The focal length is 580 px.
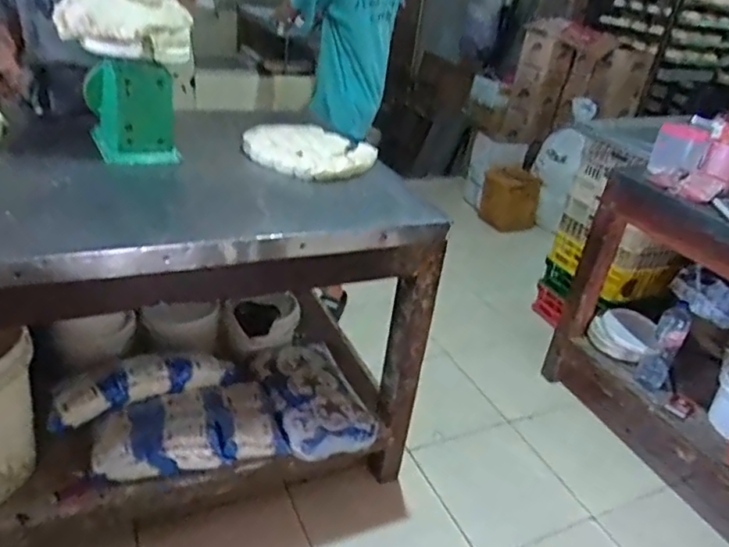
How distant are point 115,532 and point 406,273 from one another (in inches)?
36.45

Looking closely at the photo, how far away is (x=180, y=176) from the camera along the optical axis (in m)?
1.34

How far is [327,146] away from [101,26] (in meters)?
0.57

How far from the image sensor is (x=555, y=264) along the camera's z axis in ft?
8.13

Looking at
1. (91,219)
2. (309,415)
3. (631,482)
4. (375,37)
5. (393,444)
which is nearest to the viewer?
(91,219)

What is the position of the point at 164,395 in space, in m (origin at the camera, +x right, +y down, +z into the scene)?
(-0.498, 0.305, 1.440)

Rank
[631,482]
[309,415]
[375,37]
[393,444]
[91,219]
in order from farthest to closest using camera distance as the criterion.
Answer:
[375,37]
[631,482]
[393,444]
[309,415]
[91,219]

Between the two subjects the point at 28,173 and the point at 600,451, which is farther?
the point at 600,451

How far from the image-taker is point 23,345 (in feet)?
3.96

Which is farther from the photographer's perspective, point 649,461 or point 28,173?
point 649,461

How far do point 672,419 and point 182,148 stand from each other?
1616 millimetres

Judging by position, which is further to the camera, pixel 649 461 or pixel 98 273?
pixel 649 461

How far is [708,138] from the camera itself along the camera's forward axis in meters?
1.85

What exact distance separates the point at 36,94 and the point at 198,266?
100.5 cm

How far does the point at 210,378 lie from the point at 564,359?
4.095ft

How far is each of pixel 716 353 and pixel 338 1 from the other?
188.0cm

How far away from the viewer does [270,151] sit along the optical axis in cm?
147.6

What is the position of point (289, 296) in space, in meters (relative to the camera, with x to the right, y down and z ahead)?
(-0.229, 0.071, 1.766)

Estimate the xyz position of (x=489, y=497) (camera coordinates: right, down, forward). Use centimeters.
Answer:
(43.4, 77.8, 200.9)

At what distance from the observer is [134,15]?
50.02 inches

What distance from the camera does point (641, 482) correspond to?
1.80 meters

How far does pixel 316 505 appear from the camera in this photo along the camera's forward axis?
5.367 ft

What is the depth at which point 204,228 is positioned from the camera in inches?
48.00
